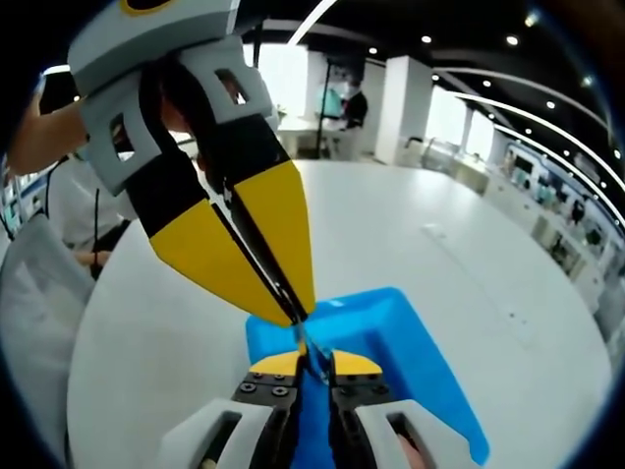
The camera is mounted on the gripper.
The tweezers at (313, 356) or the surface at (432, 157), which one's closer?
the tweezers at (313, 356)
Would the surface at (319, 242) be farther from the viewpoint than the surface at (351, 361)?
yep
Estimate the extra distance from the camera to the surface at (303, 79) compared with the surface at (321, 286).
about 248.2 cm
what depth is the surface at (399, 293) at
about 15.8 cm
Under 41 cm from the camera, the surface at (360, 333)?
yep
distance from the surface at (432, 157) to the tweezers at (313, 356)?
about 278.2 cm
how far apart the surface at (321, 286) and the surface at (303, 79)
about 359.1 cm
